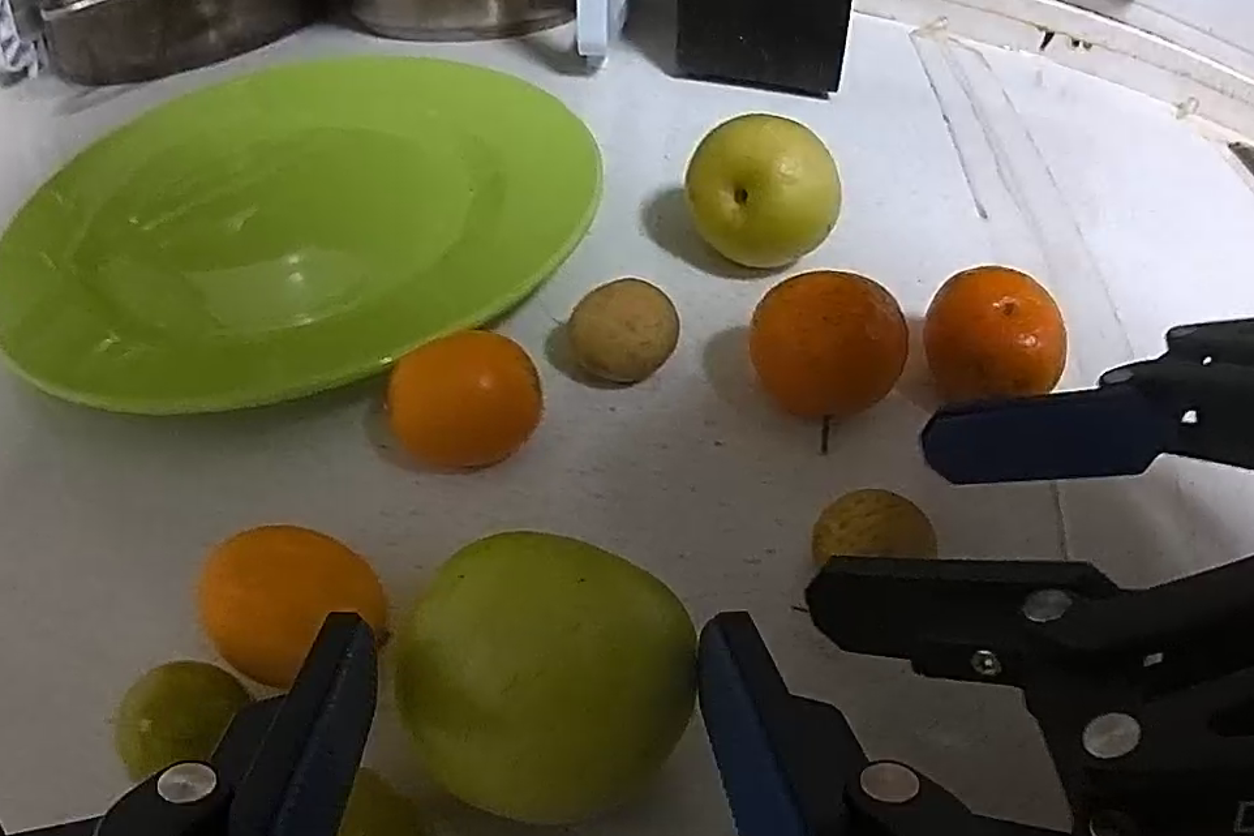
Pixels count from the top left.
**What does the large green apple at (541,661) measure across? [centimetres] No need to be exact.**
5

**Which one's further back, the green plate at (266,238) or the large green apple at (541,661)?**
green plate

